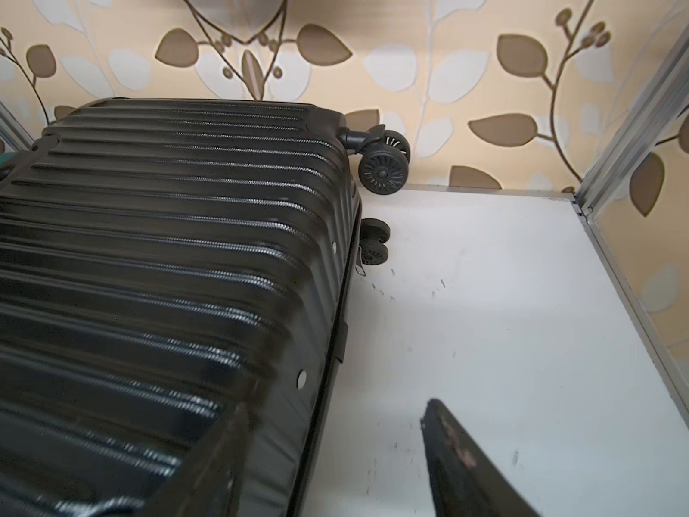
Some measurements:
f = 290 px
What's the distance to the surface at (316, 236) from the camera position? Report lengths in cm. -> 19.0 cm.
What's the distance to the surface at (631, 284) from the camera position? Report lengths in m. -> 0.468 m.
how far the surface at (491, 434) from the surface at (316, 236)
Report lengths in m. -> 0.276 m.
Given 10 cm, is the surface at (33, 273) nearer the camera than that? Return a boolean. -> False
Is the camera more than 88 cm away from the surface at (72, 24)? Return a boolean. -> False
